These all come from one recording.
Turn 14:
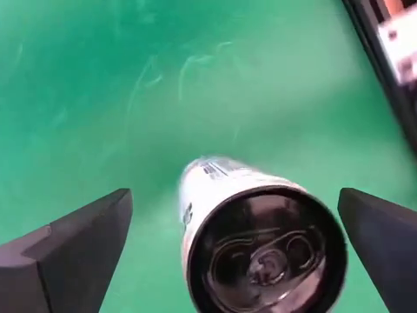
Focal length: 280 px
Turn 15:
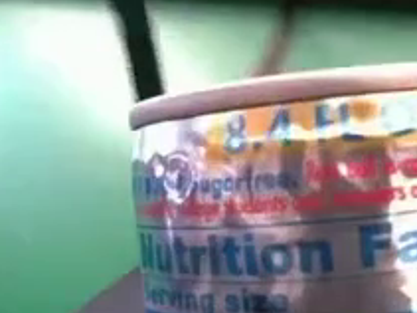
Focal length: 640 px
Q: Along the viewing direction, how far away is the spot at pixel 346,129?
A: 0.062 meters.
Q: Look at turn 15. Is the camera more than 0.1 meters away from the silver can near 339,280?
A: No.
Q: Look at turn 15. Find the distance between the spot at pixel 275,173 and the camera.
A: 0.064 meters.
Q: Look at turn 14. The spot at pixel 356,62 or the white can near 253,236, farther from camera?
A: The spot at pixel 356,62.
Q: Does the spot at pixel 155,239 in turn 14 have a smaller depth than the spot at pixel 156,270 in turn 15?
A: No.
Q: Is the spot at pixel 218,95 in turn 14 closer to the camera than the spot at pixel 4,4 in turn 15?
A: Yes.
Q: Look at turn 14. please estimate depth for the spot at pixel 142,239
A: 0.241 meters.
